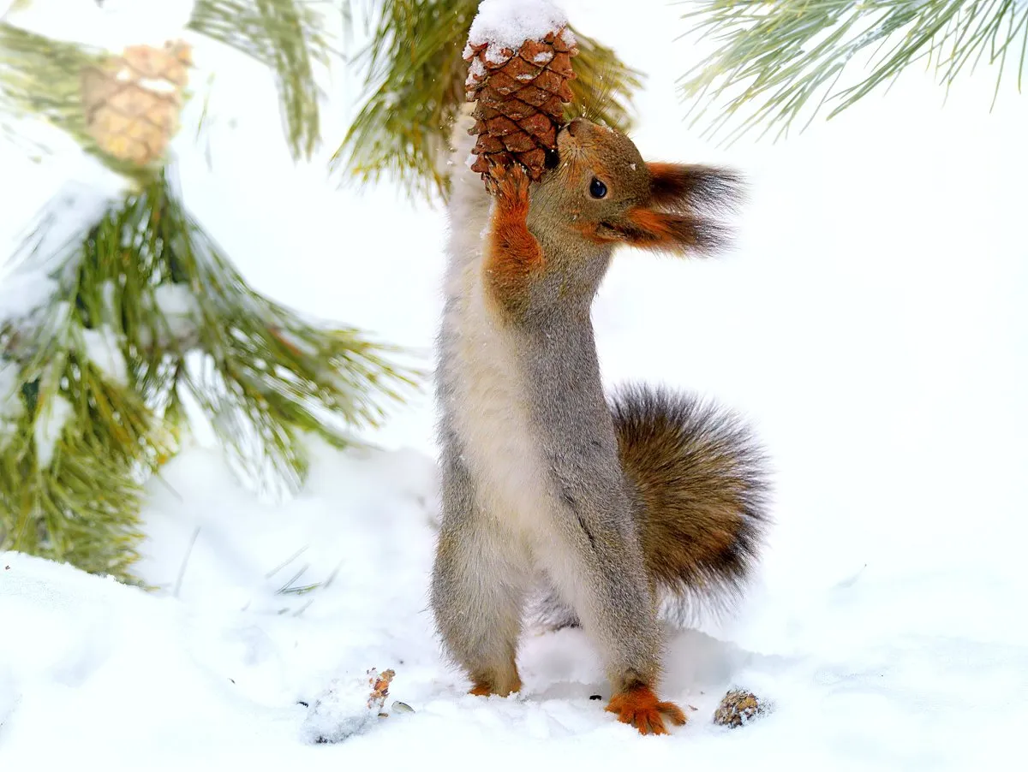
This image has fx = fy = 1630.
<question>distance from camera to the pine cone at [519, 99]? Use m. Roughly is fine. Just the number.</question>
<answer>0.72</answer>
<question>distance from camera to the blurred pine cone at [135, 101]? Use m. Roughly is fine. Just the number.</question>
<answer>0.90</answer>
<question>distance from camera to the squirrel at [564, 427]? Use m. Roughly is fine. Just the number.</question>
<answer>0.75</answer>
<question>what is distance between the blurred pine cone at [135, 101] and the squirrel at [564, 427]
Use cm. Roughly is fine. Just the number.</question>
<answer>33</answer>
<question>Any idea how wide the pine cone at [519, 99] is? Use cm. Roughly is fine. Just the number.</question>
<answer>5</answer>
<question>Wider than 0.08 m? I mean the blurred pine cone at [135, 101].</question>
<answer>nope</answer>
